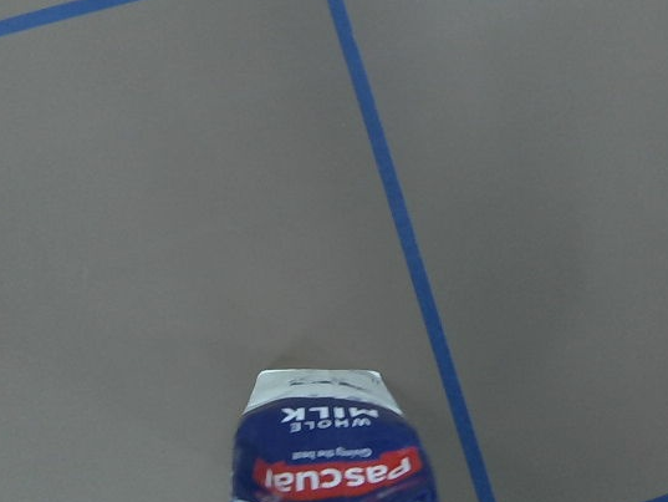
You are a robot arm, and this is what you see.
From where this photo was taken, how far away is the surface at [331, 211]? 35.7 centimetres
Looking at this photo, what's the depth of the surface at [132, 133]? 35.5 centimetres
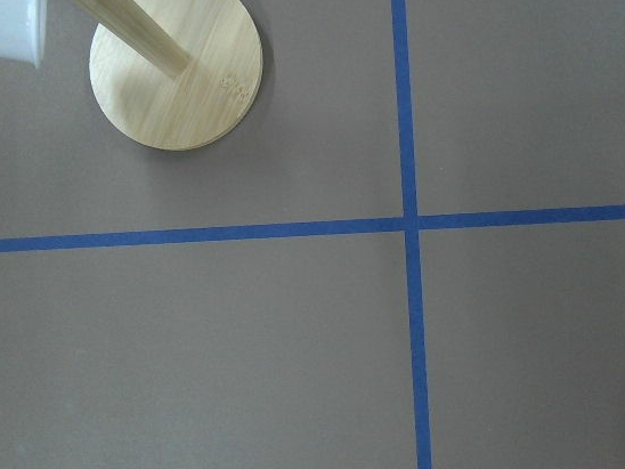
From where this photo was taken, how far away is the surface at [435, 458]? 37.7 centimetres
Looking at this photo, what's the depth of the surface at [346, 435]? 38.3 centimetres
